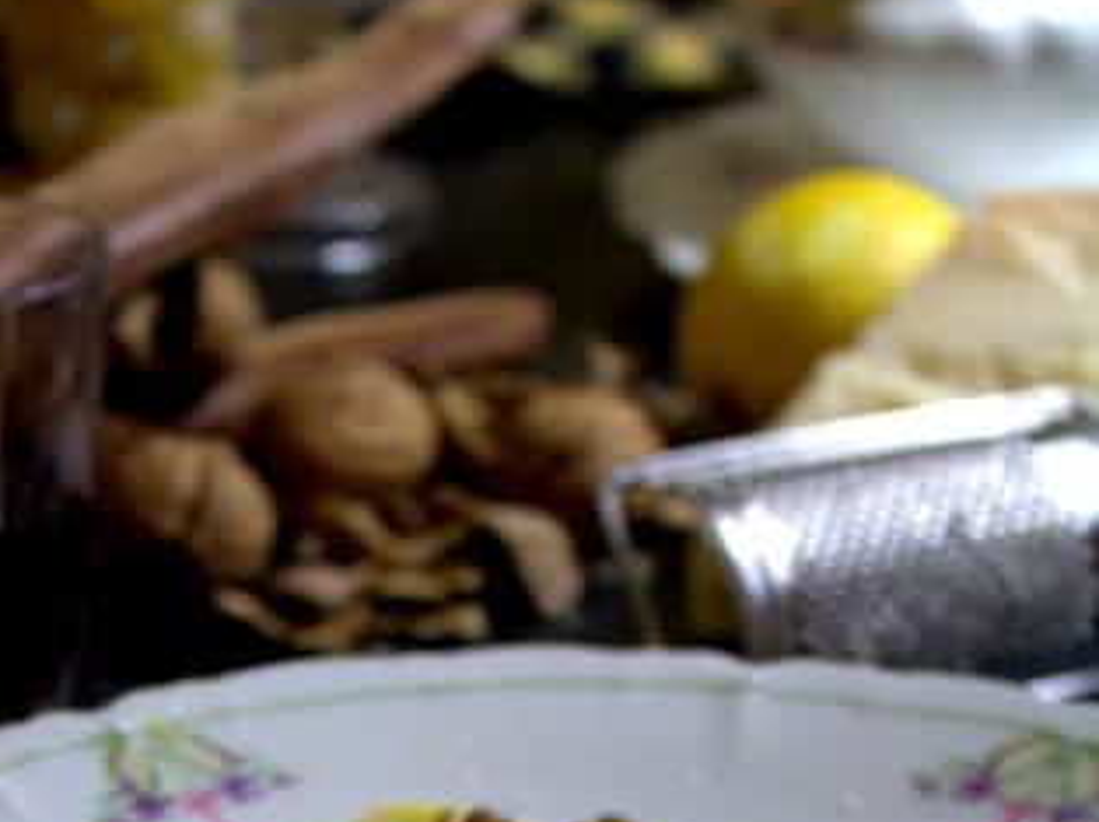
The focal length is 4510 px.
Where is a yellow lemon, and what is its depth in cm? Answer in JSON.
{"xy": [803, 281], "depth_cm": 115.3}
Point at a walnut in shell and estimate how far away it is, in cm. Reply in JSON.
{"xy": [351, 428], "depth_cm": 108.0}
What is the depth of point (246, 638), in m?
1.049
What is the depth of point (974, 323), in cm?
112.2
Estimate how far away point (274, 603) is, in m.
1.050
